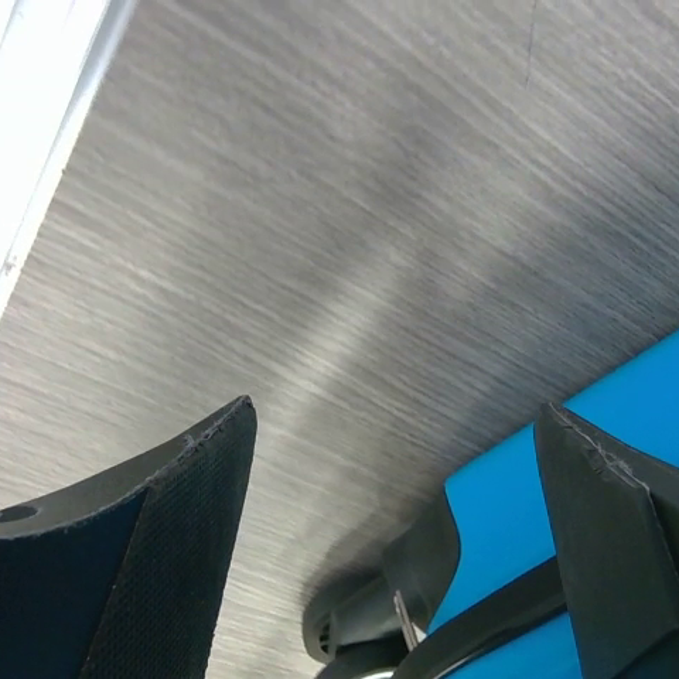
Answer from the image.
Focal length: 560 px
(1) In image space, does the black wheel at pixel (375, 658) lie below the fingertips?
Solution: yes
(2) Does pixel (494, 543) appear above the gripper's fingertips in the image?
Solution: no
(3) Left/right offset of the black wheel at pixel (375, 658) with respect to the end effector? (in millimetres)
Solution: left by 13 millimetres
